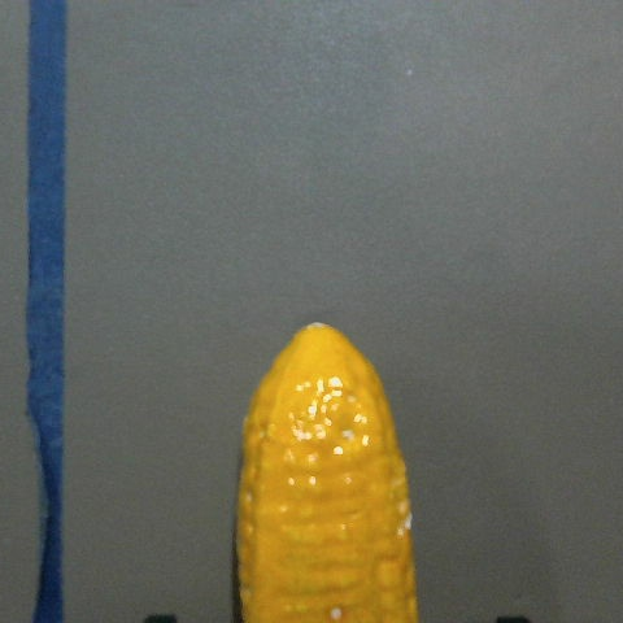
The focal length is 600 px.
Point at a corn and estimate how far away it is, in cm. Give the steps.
Pixel: (325, 545)
Endpoints: (240, 482), (404, 470)
Size in the image = √((404 - 240)² + (482 - 470)²) = 164 px
True size ≈ 3.5 cm
Depth = focal length · true size / size in the image = 600 · 3.5 / 164 = 12.8 cm
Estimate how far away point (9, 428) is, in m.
0.158
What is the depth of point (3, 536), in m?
0.158
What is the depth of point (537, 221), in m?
0.160
